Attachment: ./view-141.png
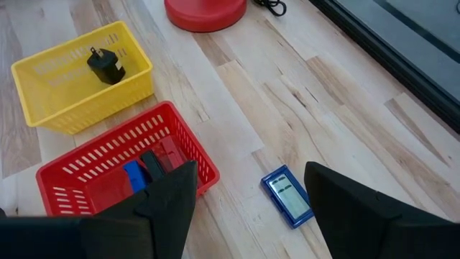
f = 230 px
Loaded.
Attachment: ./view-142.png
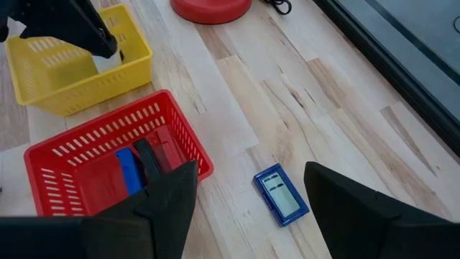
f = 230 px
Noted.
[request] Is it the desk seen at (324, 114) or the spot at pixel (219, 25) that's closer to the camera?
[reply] the desk seen at (324, 114)
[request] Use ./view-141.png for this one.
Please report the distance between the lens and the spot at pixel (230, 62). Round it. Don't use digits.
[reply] thirty-seven centimetres
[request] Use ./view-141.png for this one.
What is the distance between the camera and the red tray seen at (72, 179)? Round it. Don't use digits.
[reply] twenty-six centimetres
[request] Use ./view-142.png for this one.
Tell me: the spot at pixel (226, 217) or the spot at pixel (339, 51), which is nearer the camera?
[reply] the spot at pixel (226, 217)
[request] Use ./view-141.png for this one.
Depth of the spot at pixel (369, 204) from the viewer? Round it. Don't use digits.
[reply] seven centimetres
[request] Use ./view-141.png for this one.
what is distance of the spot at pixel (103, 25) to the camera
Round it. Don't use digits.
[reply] forty-two centimetres
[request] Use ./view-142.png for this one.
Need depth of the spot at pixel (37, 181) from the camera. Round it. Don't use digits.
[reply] twenty-one centimetres
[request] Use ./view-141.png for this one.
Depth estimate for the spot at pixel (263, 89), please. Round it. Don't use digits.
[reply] thirty-four centimetres
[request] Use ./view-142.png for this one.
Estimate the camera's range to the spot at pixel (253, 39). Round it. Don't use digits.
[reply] thirty-eight centimetres
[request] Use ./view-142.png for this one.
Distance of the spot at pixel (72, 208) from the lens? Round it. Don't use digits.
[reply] twenty-four centimetres
